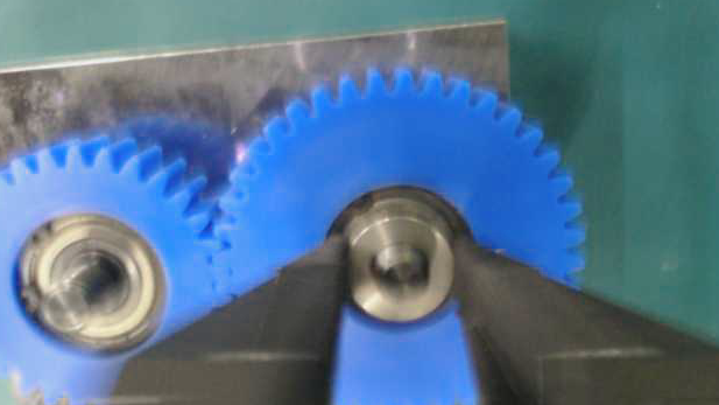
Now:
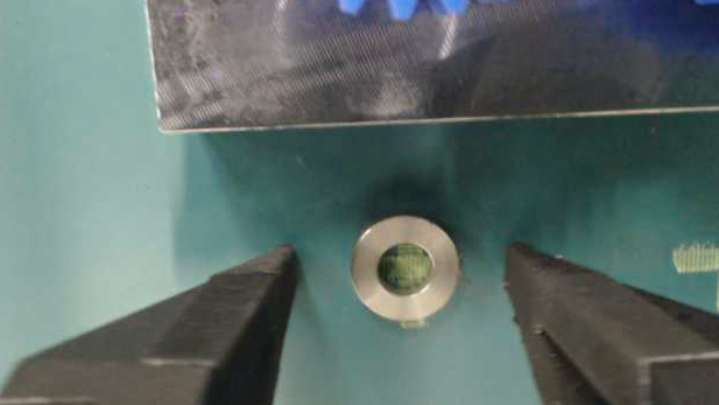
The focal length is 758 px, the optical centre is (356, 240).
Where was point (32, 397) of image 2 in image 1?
on the gripper
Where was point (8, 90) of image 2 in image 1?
out of view
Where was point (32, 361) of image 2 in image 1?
on the gripper
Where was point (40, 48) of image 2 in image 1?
out of view
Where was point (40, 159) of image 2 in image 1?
out of view
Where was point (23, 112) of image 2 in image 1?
out of view
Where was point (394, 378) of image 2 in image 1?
out of view
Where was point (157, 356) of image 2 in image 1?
on the gripper
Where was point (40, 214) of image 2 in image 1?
out of view
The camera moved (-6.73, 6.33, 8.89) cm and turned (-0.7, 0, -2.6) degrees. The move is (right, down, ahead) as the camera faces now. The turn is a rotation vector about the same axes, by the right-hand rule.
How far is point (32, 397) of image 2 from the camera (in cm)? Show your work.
In image 1: it moves with the camera, so can't triangulate
Estimated depth ≈ 8.1 cm
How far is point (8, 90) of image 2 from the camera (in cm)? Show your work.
In image 1: out of view, so can't triangulate
Estimated depth ≈ 15.8 cm
